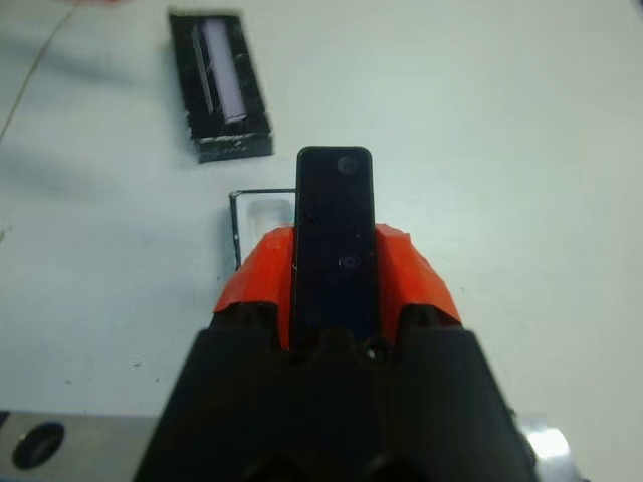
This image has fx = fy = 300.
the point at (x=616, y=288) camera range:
27 cm
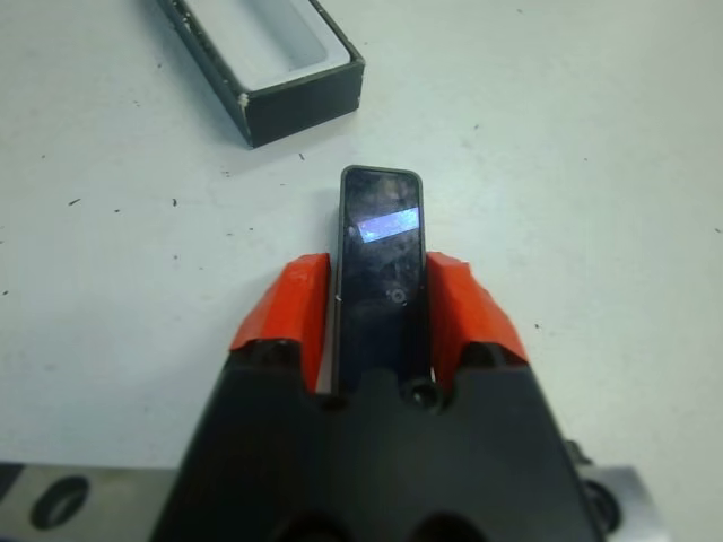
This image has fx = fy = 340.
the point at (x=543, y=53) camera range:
16 cm
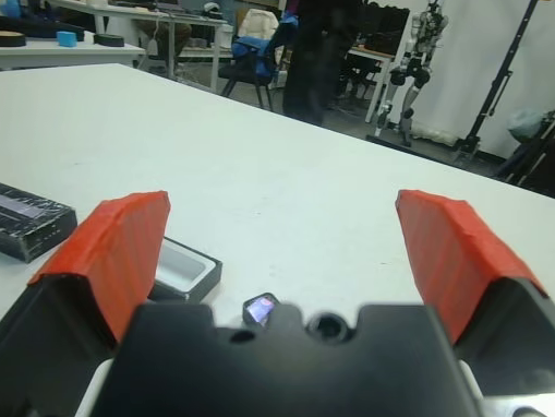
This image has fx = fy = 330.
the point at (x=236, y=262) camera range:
30 cm
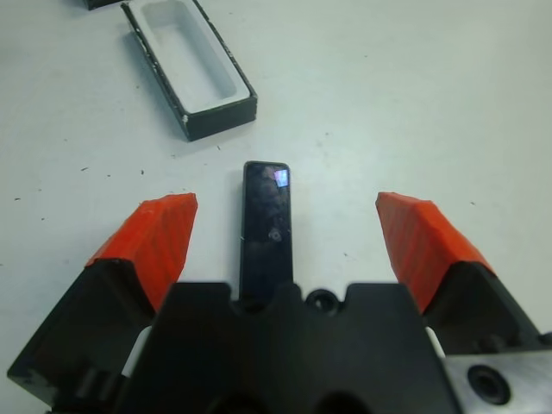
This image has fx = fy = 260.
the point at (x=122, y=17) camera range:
19 cm
